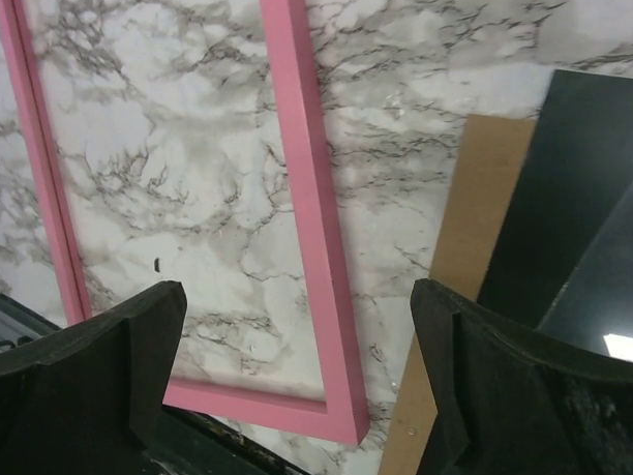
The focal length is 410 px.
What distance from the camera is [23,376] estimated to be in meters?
0.067

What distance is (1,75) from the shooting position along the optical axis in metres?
0.447

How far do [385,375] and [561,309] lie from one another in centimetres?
11.5

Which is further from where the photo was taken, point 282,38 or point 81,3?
point 81,3

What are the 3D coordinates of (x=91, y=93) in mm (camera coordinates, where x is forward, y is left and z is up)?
(371, 209, 133)

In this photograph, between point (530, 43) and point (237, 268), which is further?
point (237, 268)

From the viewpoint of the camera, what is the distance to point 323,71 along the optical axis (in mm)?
250

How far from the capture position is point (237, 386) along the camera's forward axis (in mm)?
342

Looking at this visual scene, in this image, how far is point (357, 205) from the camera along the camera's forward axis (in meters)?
0.255

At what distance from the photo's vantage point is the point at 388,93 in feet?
0.762

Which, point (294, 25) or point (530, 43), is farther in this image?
point (294, 25)

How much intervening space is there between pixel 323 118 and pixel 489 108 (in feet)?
0.321

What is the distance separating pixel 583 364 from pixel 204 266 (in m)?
0.299

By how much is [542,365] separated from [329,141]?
0.676ft

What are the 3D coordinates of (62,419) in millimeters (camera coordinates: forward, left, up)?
(77, 49, -35)

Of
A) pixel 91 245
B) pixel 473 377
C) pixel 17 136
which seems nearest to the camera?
pixel 473 377

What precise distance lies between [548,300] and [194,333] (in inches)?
10.93

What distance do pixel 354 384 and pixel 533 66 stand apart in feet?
0.683

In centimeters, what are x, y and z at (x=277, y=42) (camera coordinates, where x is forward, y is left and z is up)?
(24.1, 2.3, 11.6)

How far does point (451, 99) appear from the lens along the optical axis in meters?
0.216

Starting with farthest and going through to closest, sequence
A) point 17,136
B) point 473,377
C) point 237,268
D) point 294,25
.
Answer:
point 17,136 → point 237,268 → point 294,25 → point 473,377

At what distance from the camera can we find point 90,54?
362 mm

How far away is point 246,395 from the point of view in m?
0.323
